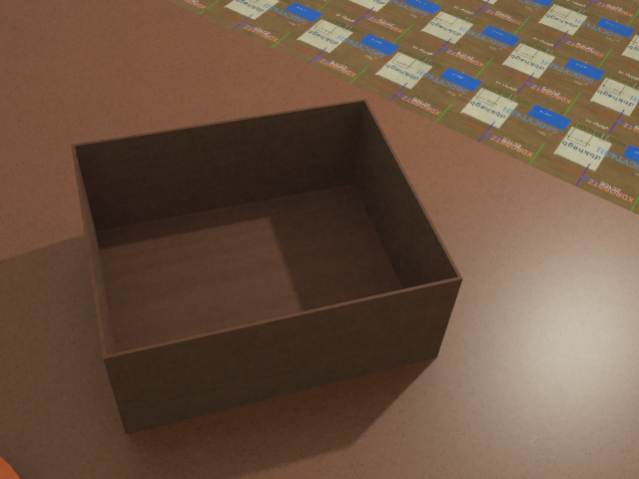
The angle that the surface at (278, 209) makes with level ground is 0 degrees.
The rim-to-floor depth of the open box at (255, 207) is 2.7 inches.
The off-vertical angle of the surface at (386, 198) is 0 degrees.
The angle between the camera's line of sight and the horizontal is 49 degrees.
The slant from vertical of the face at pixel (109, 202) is 0 degrees.
